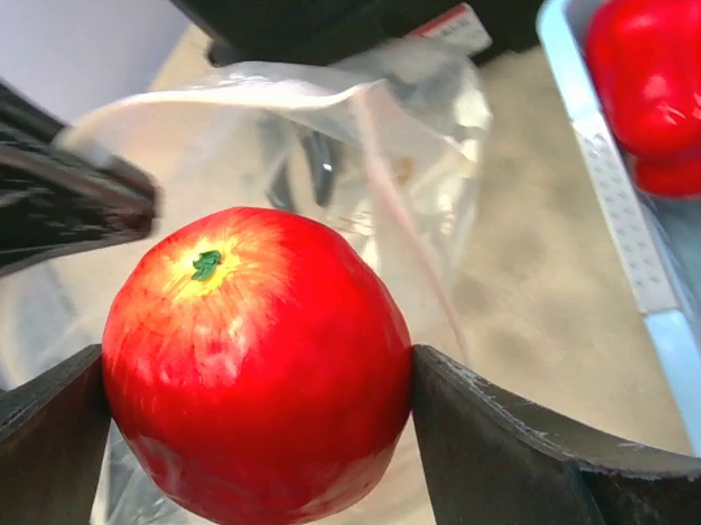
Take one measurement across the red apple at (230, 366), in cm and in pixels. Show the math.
Actual size ~ 6.9 cm
Edge pixels: (103, 366), (409, 366)
Size in the image = 409 - 103 = 306 px
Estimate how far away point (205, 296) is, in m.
0.12
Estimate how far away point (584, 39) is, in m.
0.24
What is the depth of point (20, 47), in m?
0.54
